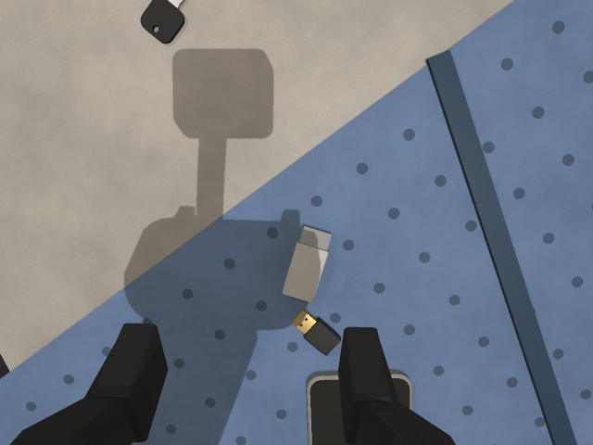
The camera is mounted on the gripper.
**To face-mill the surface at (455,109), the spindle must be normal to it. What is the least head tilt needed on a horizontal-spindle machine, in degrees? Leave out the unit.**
90

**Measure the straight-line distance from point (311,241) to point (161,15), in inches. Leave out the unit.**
6.5

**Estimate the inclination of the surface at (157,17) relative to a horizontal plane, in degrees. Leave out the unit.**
0

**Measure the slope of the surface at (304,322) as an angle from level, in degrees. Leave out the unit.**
0

